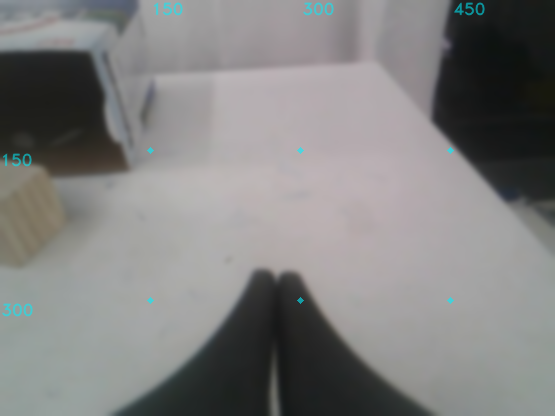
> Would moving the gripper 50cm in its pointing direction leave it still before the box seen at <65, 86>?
no
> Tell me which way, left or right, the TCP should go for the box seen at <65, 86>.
left
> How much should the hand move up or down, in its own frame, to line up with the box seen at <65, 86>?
1.5cm up
